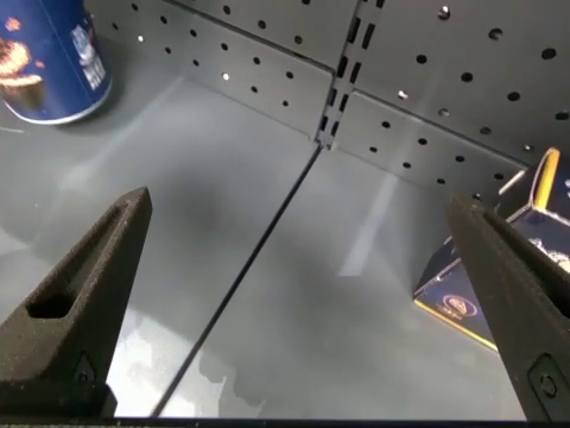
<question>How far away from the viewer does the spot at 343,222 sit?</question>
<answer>I'd estimate 24.8 cm.</answer>
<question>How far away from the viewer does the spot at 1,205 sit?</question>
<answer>I'd estimate 23.9 cm.</answer>
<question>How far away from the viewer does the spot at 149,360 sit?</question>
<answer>I'd estimate 20.1 cm.</answer>
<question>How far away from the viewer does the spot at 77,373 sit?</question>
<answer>I'd estimate 7.3 cm.</answer>
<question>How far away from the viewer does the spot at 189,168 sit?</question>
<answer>I'd estimate 25.8 cm.</answer>
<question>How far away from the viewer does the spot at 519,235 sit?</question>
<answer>I'd estimate 9.7 cm.</answer>
